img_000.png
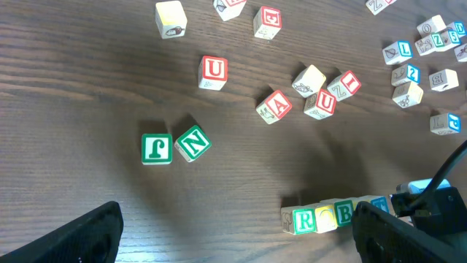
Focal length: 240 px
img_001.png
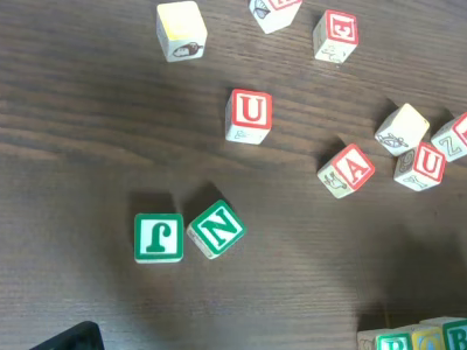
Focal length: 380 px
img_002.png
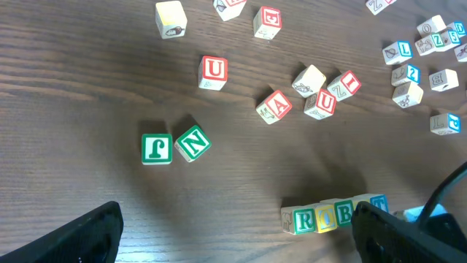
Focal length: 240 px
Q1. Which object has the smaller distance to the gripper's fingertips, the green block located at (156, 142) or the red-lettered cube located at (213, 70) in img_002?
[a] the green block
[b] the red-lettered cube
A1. a

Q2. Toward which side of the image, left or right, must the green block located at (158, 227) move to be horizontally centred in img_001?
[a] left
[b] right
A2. b

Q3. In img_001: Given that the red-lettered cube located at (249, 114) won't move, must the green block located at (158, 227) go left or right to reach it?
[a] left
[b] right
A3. b

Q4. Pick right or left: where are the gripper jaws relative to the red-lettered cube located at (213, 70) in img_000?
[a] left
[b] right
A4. b

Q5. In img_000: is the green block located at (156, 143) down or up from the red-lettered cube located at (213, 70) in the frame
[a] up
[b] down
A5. b

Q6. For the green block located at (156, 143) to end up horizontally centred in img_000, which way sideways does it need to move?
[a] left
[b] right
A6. b

